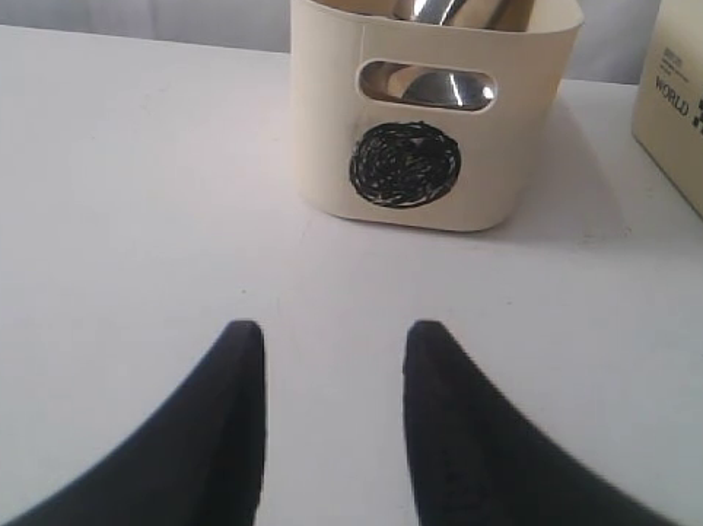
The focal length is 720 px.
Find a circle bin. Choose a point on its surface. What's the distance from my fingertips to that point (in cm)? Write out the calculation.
Where the fingertips would meet: pixel (335, 371), depth ~ 12.0 cm
Circle bin: pixel (384, 161), depth ~ 43.7 cm
Forward = object depth - fingertip depth = 43.7 - 12.0 = 31.7 cm
Right of the fingertips ~ 3.4 cm
Down from the fingertips ~ -4.4 cm
Distance = sqrt(forward**2 + right**2 + down**2) = sqrt(31.7**2 + 3.4**2 + (-4.4)**2) = 32.2 cm
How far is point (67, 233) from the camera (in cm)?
43.7
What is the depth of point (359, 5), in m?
0.618
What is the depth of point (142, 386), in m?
0.339
